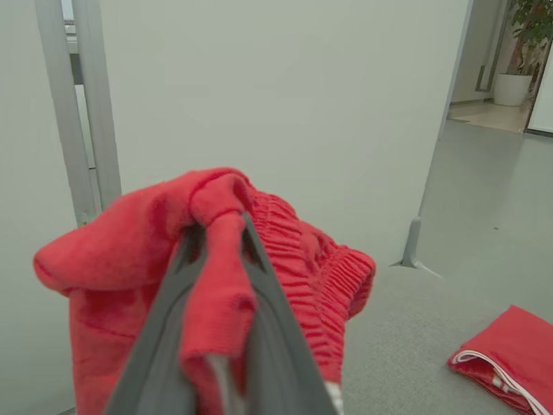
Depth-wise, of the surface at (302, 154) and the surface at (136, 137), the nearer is the surface at (136, 137).
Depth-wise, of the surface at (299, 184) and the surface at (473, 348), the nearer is the surface at (473, 348).
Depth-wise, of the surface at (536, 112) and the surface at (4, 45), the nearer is the surface at (4, 45).
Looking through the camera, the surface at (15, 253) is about 46.9 centimetres away.
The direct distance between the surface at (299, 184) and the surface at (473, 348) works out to 46.3 centimetres.
